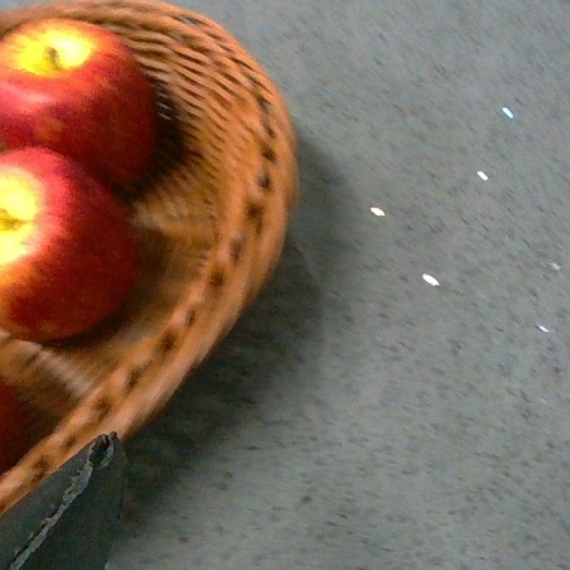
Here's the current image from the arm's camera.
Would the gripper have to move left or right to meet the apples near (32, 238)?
Left.
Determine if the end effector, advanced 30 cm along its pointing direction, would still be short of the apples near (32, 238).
Nope.
